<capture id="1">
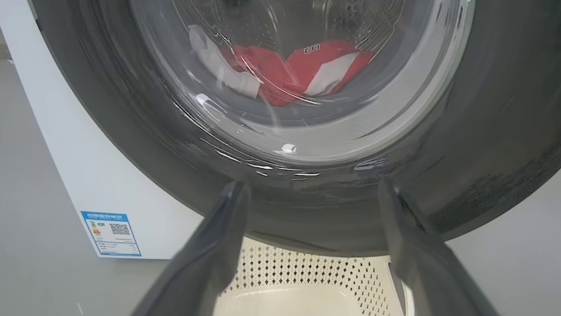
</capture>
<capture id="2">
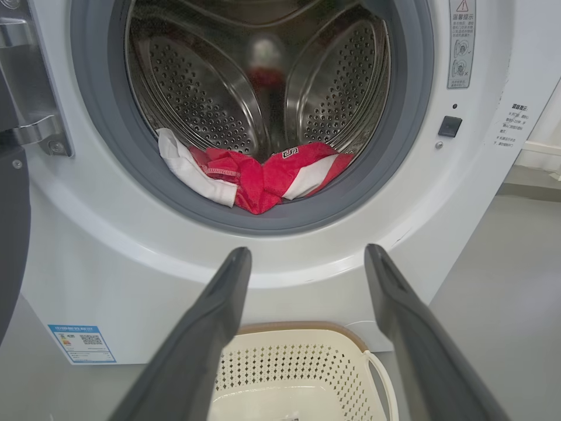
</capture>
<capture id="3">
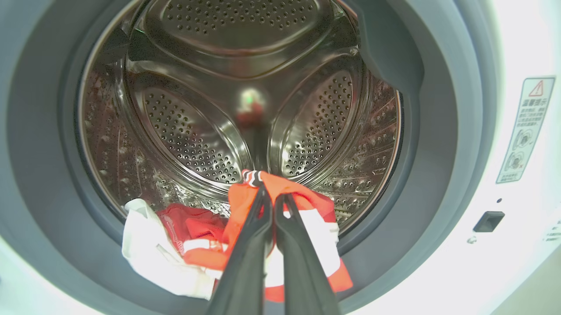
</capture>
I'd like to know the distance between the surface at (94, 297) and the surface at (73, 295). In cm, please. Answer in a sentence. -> The distance separating the surface at (94, 297) and the surface at (73, 295) is roughly 1.6cm.
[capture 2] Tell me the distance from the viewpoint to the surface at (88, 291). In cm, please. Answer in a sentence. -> The z-distance from the camera to the surface at (88, 291) is 38.3cm.
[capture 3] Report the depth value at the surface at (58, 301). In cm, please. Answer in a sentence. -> The surface at (58, 301) sits 17.4cm from the camera.
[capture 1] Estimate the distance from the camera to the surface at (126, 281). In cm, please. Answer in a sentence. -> The picture puts the surface at (126, 281) at a depth of 54.0cm.
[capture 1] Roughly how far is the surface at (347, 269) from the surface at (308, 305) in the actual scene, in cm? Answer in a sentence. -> The real-world distance between the surface at (347, 269) and the surface at (308, 305) is approximately 8.7cm.
